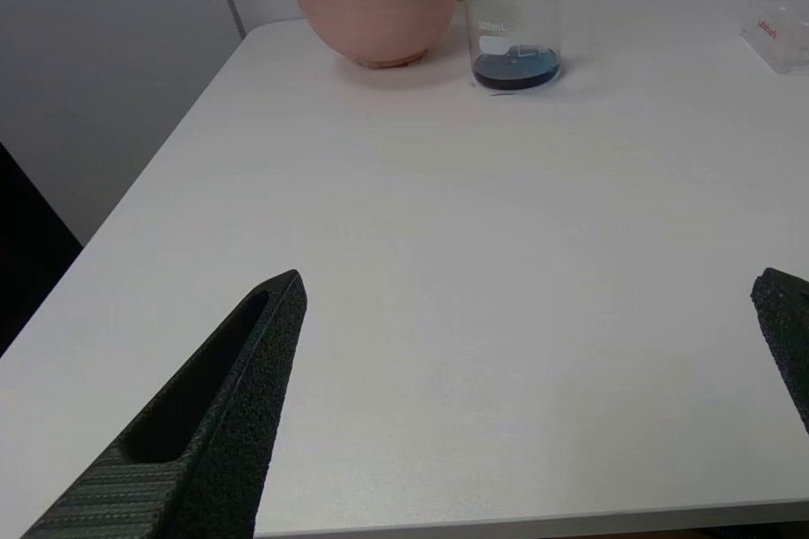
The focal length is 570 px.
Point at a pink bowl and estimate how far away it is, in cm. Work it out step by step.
Location: (382, 26)
Endpoints: (314, 30), (445, 30)
Apparent span = 445 - 314 = 131 px
Actual span ≈ 11.1 cm
Distance = focal length * actual span / apparent span = 570 * 11.1 / 131 = 48.3 cm
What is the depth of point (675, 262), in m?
0.299
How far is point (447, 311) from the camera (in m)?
0.291
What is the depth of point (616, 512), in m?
0.209
